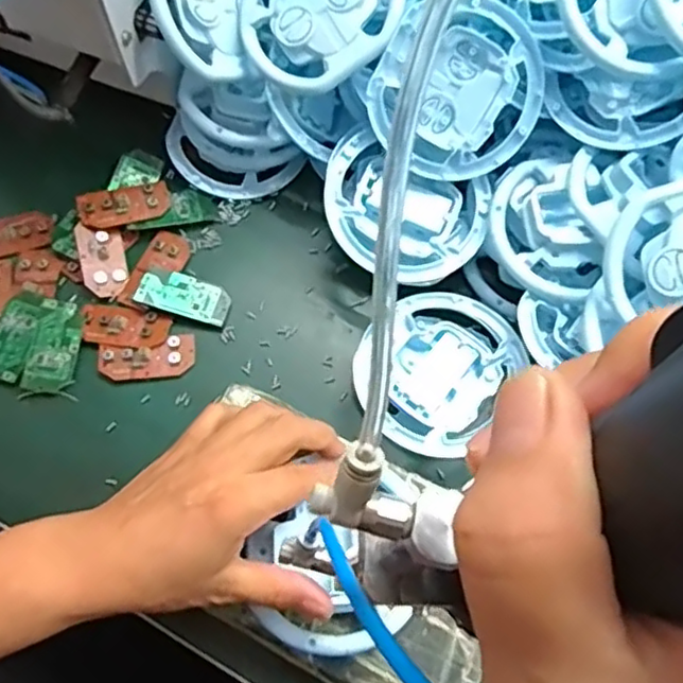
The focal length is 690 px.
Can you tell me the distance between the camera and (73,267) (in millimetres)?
476

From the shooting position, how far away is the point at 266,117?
1.572 feet

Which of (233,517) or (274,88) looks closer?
(233,517)

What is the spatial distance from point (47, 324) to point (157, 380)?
81mm

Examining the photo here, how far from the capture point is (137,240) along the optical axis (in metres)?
0.488

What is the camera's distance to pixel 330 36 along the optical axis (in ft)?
1.400

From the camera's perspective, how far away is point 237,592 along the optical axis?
0.337 metres

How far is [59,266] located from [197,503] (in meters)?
0.230

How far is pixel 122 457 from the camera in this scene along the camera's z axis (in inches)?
17.03

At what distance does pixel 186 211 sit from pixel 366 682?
324mm

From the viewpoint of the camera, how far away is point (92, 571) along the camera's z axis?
324mm

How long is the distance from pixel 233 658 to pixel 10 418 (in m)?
0.205

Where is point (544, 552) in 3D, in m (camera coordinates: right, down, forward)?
(0.029, 0.030, 0.097)

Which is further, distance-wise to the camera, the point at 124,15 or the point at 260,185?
the point at 260,185

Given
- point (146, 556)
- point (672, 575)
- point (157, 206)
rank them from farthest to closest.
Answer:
point (157, 206)
point (146, 556)
point (672, 575)

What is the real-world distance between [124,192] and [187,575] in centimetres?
27.8

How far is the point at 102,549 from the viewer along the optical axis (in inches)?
12.80

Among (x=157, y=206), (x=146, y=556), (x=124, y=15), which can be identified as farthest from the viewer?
(x=157, y=206)

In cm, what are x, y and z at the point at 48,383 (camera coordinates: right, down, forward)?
(-18.8, 2.7, 44.4)

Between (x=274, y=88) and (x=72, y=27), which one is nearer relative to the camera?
(x=274, y=88)

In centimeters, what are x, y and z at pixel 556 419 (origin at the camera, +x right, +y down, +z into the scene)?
(3.4, 1.2, 10.8)

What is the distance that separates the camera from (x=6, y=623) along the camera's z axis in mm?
316

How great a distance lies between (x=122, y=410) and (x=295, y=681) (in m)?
0.193
